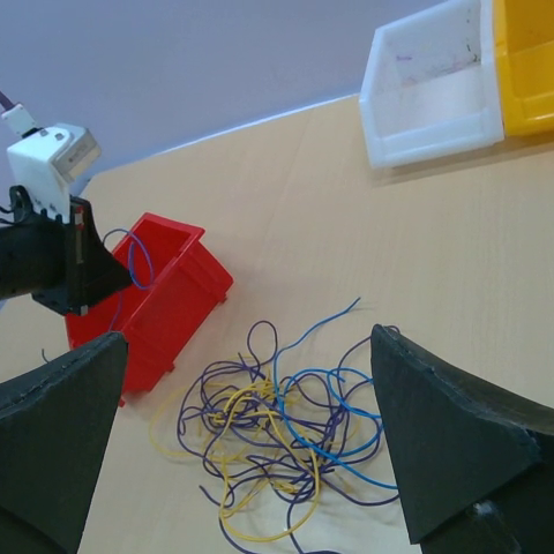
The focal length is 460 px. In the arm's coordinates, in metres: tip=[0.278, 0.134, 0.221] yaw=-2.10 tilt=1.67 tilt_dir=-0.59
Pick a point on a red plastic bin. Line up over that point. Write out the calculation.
Red plastic bin: pixel (159, 317)
Where the gripper would land: (420, 526)
Offset right in the image ~ -0.184 m
Offset up in the image ~ 0.199 m
Image right, in the arm's axes = (cos(yaw), sin(yaw)) = (cos(-2.10), sin(-2.10)) = (-0.505, -0.863)
Image up, in the arm's axes = (-sin(yaw), cos(yaw)) = (0.863, -0.505)
Move = offset right * image right + offset up * image up = -0.184 * (-0.505, -0.863) + 0.199 * (0.863, -0.505) = (0.265, 0.058) m
Target = tip + move = (0.278, 0.134) + (0.265, 0.058) = (0.543, 0.192) m
Distance to move = sqrt(0.265**2 + 0.058**2) = 0.271 m
Already lined up (within 0.02 m)? 0.271 >= 0.02, so no
